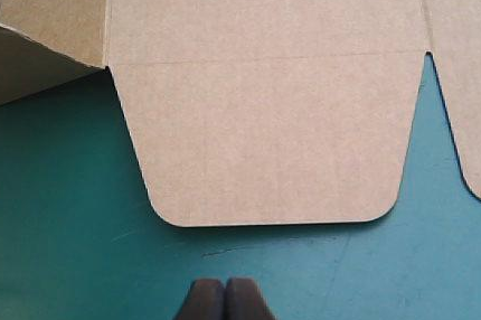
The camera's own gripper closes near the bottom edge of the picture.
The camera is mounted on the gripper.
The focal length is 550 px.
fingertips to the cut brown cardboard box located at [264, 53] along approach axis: 9.0 in
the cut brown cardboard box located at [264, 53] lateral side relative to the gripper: right
